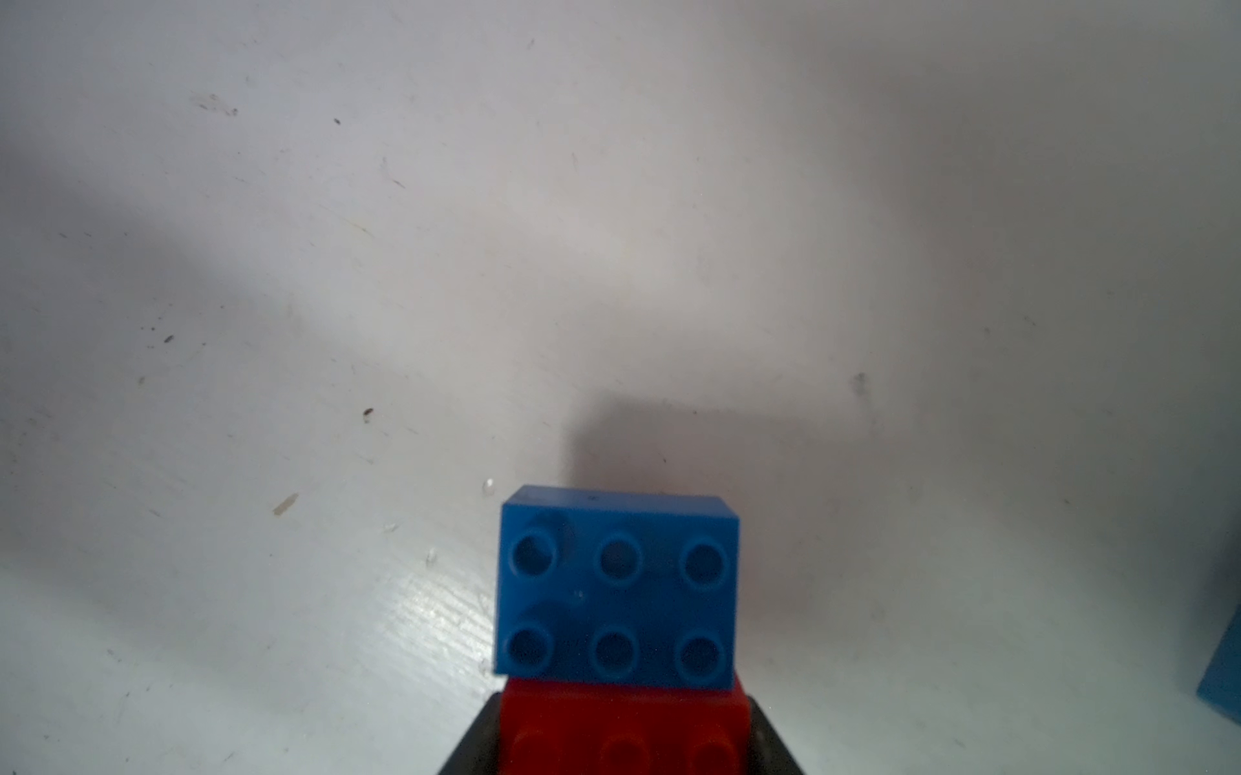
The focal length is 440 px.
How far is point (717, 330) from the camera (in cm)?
10.7
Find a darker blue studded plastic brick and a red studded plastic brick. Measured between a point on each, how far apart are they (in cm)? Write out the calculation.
Darker blue studded plastic brick: at (579, 636), depth: about 7.4 cm
Red studded plastic brick: at (571, 728), depth: about 7.1 cm
Offset in the image plane: about 1.3 cm
Depth offset = 7.4 - 7.1 = 0.3 cm
Distance = sqrt(offset in the image plane^2 + depth offset^2) = sqrt(1.3^2 + 0.3^2) = 1.3 cm
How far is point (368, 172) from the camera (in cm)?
10.0
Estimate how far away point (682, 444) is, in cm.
11.1
